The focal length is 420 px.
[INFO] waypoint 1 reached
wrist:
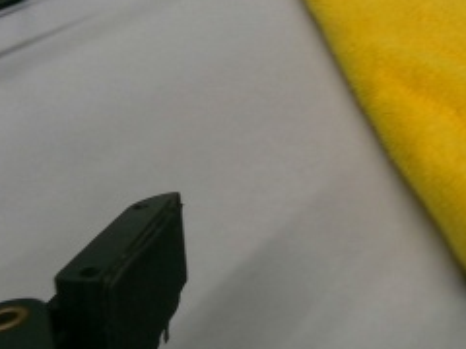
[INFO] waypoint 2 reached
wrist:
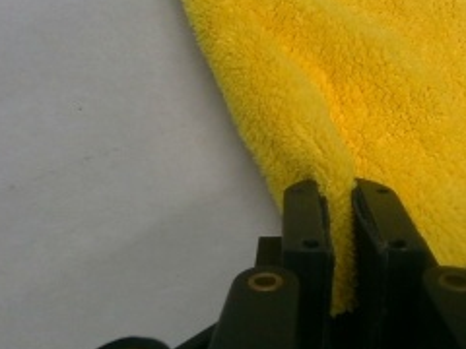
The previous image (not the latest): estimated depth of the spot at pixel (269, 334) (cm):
13.4
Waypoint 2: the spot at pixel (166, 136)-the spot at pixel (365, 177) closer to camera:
spot at pixel (365, 177)
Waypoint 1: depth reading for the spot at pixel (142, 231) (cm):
7.9
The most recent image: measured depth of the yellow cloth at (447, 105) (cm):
12.3
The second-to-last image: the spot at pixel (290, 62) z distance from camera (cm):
20.3
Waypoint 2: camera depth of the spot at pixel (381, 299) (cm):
7.1
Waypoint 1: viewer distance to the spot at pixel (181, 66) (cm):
19.8
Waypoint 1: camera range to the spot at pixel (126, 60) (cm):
19.8
